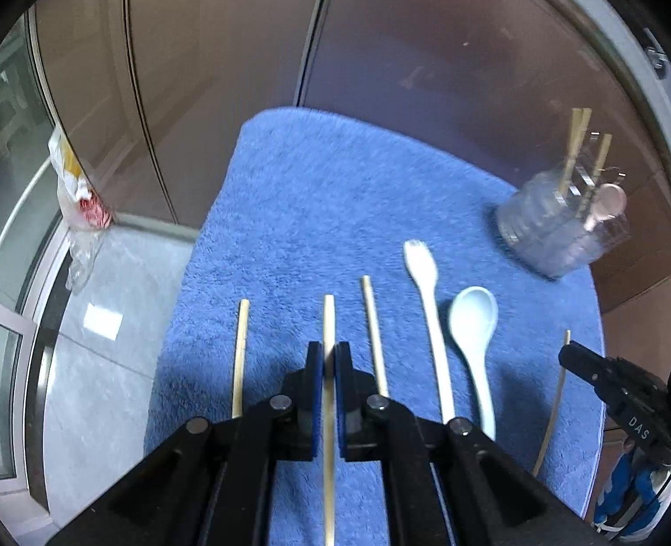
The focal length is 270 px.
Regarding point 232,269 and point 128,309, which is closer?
point 232,269

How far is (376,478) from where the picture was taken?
146mm

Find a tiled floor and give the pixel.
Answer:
(96, 334)

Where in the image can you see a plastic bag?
(78, 193)

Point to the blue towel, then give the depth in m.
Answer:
(324,211), 0.224 m

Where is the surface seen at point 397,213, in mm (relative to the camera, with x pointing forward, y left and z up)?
(243, -58, 56)

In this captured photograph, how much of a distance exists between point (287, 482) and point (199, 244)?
0.593 feet

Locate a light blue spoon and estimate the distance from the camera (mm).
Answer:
(474, 325), 198 mm

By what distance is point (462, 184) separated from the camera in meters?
0.293

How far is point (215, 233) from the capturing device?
19.0 centimetres

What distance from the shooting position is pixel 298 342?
0.573ft

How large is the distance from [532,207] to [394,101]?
19.6cm

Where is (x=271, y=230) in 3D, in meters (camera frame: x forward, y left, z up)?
(0.204, 0.049, 0.033)

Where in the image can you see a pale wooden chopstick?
[329,316]

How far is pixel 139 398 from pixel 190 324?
21.35 inches

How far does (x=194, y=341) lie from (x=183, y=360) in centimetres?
1.5

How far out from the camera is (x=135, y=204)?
51.3 centimetres

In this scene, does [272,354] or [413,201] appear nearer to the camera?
[272,354]

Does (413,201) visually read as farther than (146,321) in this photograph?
No

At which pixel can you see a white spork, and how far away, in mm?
[426,281], 216 mm

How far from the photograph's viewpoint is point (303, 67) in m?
0.241

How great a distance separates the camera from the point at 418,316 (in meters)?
0.205

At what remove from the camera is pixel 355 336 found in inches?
7.33
